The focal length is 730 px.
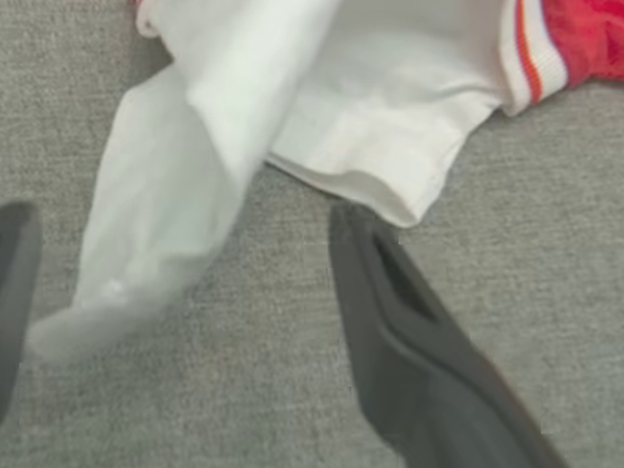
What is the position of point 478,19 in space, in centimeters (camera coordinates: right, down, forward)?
(3.4, -4.5, 15.9)

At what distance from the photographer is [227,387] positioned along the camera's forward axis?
134mm

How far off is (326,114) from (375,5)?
0.083 ft

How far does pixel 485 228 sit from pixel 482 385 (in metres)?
0.092

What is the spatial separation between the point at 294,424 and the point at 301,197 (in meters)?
0.045

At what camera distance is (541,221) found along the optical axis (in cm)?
17.3

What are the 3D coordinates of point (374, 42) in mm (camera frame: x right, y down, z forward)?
(13, -42, 163)

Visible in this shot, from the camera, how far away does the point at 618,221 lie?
0.180 meters

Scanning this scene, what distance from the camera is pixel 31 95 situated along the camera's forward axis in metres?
0.139

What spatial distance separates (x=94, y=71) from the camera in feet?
0.480

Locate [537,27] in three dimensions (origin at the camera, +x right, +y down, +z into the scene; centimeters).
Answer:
(4.8, -4.5, 16.8)

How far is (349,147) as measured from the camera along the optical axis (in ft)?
0.506

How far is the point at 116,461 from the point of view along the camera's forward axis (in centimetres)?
12.4

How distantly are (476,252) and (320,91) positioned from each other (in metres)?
0.047

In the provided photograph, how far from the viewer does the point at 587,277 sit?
0.564 ft

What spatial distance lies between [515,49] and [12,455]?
130 millimetres

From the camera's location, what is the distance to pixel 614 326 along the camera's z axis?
17.1 centimetres

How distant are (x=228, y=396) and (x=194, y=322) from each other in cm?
1.5
